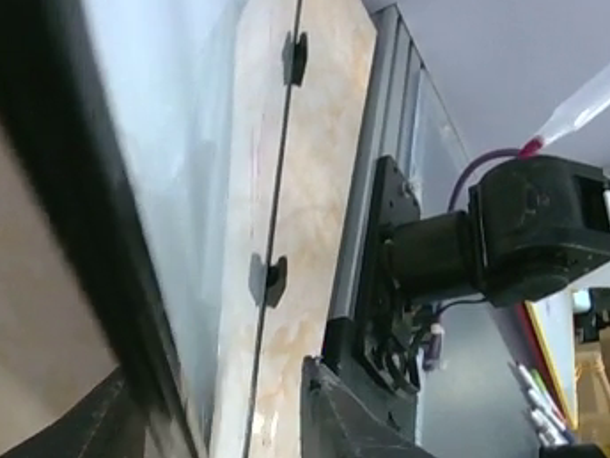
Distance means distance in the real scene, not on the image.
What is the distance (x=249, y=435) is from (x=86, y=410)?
23.7 cm

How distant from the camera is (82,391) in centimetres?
24.8

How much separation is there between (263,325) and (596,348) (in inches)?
152.20

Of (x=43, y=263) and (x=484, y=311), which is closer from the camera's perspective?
(x=43, y=263)

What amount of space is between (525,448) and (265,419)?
0.523 metres

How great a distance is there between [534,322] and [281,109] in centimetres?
53.8

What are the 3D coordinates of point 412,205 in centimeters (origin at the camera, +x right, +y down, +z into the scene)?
(8.8, -1.9, 60.5)

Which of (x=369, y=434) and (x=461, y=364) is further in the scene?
(x=461, y=364)

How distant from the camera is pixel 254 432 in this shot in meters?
0.342

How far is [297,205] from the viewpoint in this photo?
44.4 centimetres

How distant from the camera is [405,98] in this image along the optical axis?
0.689 metres

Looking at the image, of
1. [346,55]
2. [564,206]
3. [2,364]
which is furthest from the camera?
[346,55]

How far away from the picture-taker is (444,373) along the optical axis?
604 millimetres

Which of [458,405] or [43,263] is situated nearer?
[43,263]

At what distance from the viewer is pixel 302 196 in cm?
45.6

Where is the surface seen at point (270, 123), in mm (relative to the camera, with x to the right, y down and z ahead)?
(-22, -64, 432)

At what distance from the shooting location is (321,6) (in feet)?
1.843

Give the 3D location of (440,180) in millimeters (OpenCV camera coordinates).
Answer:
(136, -48, 738)

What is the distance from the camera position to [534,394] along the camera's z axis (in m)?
0.852

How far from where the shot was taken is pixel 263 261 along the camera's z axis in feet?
1.267

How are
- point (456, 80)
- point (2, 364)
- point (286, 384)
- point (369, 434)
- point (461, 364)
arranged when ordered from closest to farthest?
1. point (369, 434)
2. point (2, 364)
3. point (286, 384)
4. point (461, 364)
5. point (456, 80)

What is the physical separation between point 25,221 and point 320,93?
0.311 meters

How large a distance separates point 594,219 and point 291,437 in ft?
0.776
